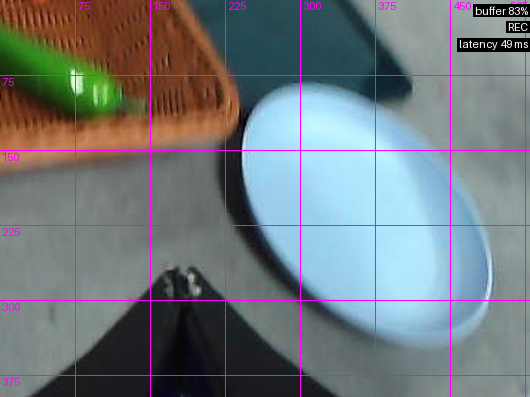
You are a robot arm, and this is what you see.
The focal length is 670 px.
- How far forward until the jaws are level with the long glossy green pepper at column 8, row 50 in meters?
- 0.256 m
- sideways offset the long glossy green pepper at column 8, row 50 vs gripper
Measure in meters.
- left: 0.096 m
